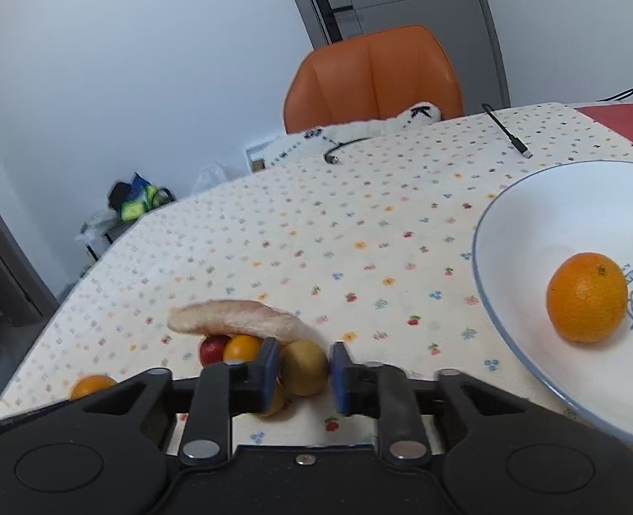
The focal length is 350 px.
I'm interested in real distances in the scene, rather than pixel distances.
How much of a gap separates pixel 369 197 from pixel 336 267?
0.349ft

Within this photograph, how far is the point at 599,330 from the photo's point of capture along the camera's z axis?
11.4 cm

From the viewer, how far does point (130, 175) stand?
181.5 cm

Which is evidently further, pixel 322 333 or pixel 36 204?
pixel 36 204

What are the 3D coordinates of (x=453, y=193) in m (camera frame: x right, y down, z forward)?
(0.119, -0.056, 0.286)

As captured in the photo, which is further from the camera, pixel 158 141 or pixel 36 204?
pixel 36 204

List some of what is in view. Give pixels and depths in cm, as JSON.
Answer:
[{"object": "plate", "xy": [513, 217], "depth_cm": 18.2}, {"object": "yellow-green fruit", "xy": [304, 367], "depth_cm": 14.7}]

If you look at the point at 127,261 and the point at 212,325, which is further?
the point at 127,261

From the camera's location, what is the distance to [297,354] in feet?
0.488

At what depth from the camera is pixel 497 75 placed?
1418 millimetres

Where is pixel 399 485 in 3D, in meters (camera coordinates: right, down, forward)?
(0.014, 0.037, 0.047)

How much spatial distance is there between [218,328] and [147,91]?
1.835 m

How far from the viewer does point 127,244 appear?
47.5cm

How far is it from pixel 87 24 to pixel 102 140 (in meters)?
0.717

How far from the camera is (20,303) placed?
214.0 centimetres

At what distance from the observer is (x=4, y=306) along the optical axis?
7.182ft

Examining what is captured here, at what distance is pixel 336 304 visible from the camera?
0.724ft

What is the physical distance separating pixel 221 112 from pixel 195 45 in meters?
0.380
